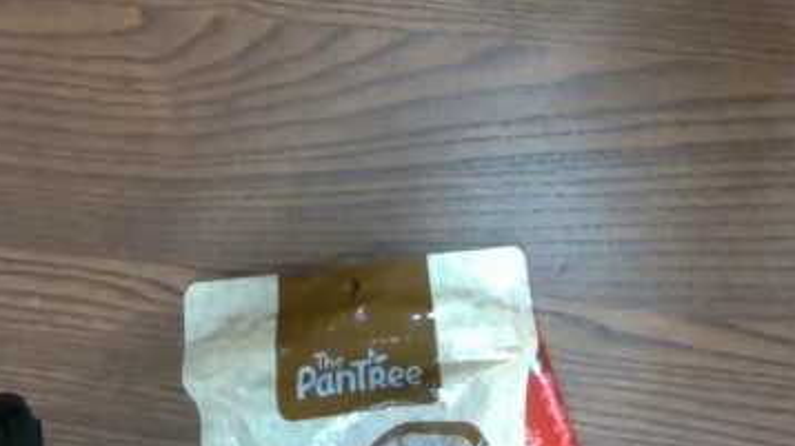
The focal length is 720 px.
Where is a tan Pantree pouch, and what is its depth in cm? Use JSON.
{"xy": [356, 367], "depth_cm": 30.7}
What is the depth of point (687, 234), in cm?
33.4
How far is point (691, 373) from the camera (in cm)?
32.8
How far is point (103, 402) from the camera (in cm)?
33.4
